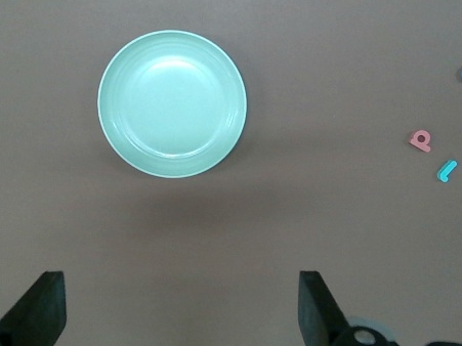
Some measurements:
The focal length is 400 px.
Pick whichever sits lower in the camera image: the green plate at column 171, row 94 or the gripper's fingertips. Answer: the gripper's fingertips
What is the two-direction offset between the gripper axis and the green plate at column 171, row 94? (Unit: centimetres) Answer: 4.0 centimetres left, then 7.7 centimetres up
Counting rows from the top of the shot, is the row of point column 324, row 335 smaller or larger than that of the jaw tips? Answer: larger
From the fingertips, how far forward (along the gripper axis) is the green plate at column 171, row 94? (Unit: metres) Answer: approx. 0.388 metres
